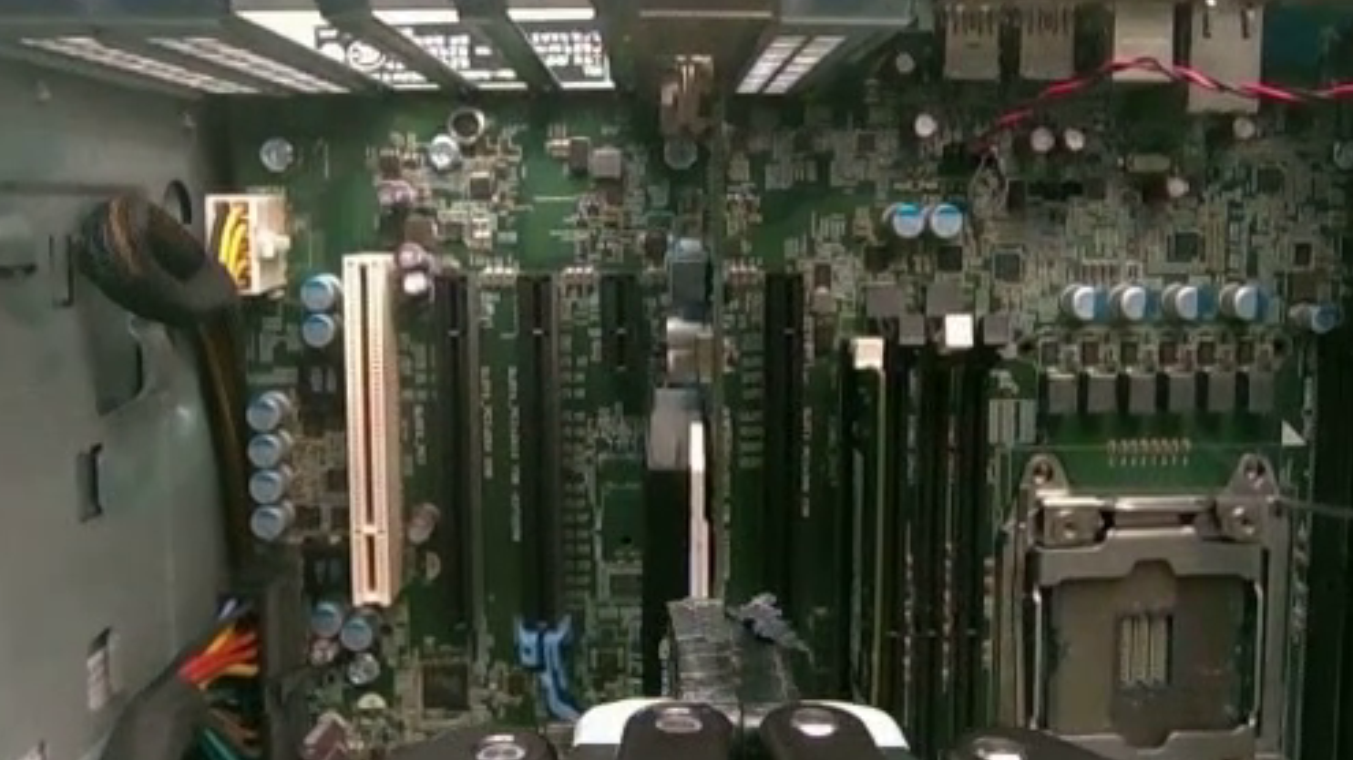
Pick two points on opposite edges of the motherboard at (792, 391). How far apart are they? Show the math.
Physical size ≈ 27.8 cm
Endpoints: (246, 367), (1328, 416)
Size in pixels = √((1328 - 246)² + (416 - 367)²) = 1083 px
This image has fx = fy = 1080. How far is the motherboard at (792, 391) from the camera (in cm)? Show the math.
Depth = focal length × physical size / size in pixels = 1080 × 27.8 / 1083 = 27.7 cm
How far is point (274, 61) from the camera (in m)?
0.20
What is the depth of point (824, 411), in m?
0.27
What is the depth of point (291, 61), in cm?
20.4
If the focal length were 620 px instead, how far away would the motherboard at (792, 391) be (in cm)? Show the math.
Depth = focal length × physical size / size in pixels = 620 × 27.8 / 1083 = 15.9 cm
